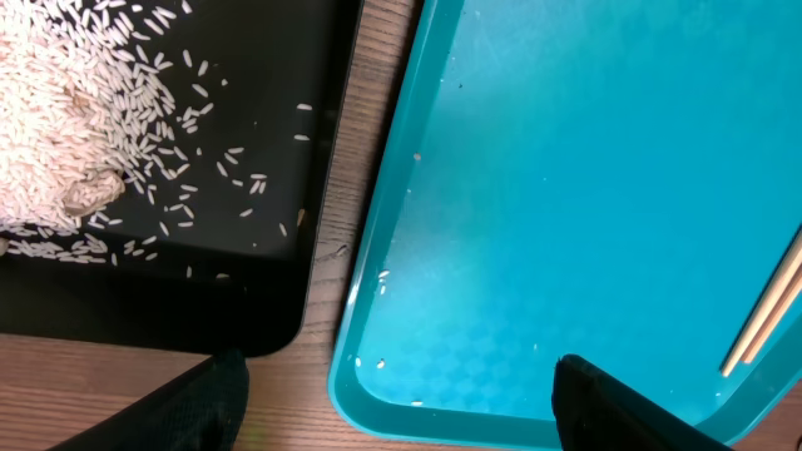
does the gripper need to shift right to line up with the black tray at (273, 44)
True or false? false
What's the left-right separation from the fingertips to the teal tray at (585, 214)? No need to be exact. 10cm right
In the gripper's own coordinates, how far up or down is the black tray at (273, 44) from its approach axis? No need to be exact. 7cm up
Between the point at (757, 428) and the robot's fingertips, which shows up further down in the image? the point at (757, 428)
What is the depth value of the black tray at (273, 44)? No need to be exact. 16cm
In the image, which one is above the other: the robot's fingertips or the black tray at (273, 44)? the black tray at (273, 44)
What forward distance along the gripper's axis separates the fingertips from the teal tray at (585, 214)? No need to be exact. 12cm
